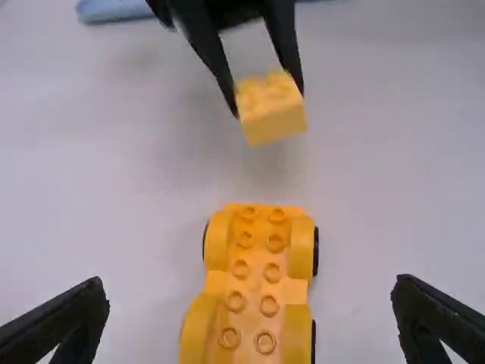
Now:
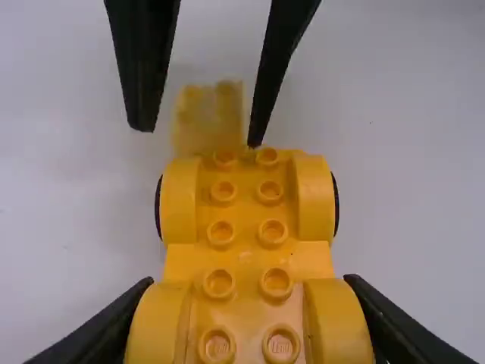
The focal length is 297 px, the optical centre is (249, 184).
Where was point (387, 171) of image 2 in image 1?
[367, 209]
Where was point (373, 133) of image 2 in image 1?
[360, 176]
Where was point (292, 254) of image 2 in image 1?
[283, 286]
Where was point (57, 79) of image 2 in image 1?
[126, 147]
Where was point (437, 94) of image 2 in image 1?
[419, 133]
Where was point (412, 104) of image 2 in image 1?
[396, 145]
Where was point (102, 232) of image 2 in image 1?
[169, 265]
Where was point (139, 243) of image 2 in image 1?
[193, 272]
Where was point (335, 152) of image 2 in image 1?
[328, 196]
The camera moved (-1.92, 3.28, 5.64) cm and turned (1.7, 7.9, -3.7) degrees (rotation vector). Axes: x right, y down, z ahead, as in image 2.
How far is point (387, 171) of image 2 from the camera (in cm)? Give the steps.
In image 1: (367, 209)
Lens distortion: small
Without the rotation = (367, 209) rotated by (-1.7, -7.9, 3.7) degrees = (320, 223)
Shift in x = 320 - 387 = -67 px
Pixels from centre = 320 - 249 = 71 px
Depth = (focal length * move right - pixels from centre * move ahead) / shift = (297 * (-1.92) - 71 * 5.64) / (-67) = (-570.24 - 400.44) / (-67) = -970.68 / (-67) = 14.5 cm
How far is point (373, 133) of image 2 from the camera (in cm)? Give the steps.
In image 1: (360, 176)
Lens distortion: small
Without the rotation = (360, 176) rotated by (-1.7, -7.9, 3.7) degrees = (315, 191)
Shift in x = 315 - 373 = -58 px
Pixels from centre = 315 - 249 = 66 px
Depth = (focal length * move right - pixels from centre * move ahead) / shift = (297 * (-1.92) - 66 * 5.64) / (-58) = (-570.24 - 372.24) / (-58) = -942.48 / (-58) = 16.2 cm
